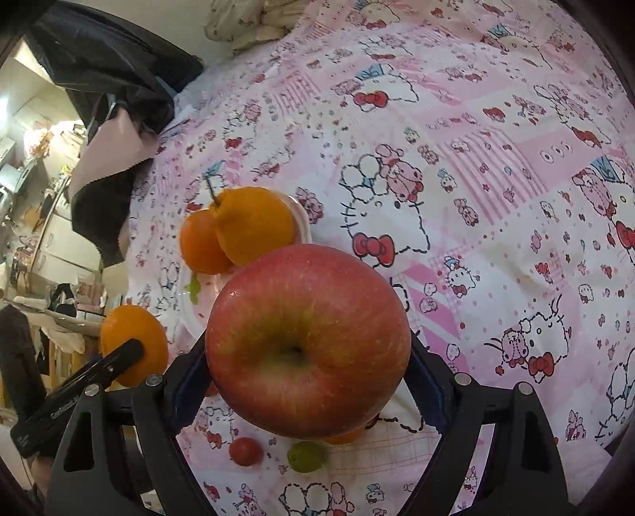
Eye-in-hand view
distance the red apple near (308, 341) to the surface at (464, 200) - 19.7 centimetres
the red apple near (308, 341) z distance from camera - 7.7 centimetres
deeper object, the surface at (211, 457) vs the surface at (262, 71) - the surface at (262, 71)
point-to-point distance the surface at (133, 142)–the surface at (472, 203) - 72.1 centimetres
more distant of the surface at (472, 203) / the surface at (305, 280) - the surface at (472, 203)
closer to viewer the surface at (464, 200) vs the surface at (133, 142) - the surface at (464, 200)
